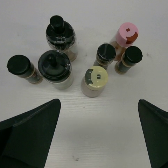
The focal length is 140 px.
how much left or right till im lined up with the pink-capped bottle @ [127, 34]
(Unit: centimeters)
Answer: 5.7 to the right
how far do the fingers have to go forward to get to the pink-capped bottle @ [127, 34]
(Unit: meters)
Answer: 0.201
